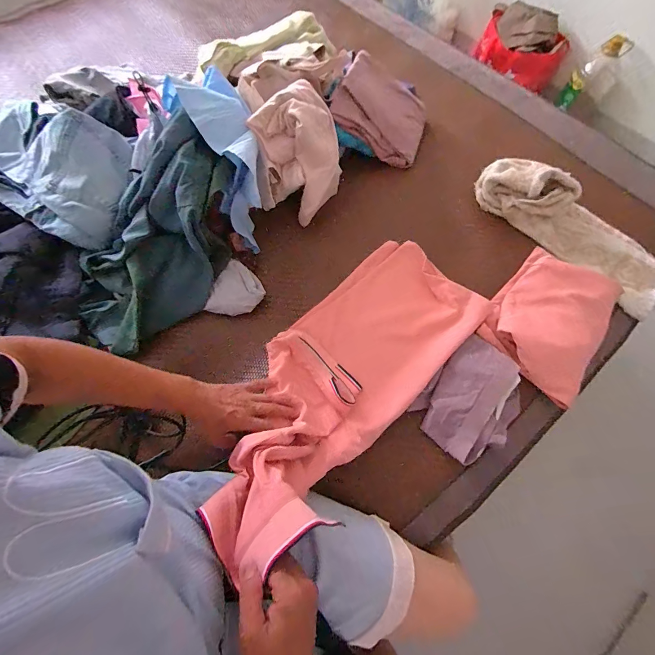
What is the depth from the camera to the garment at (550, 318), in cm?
58.2
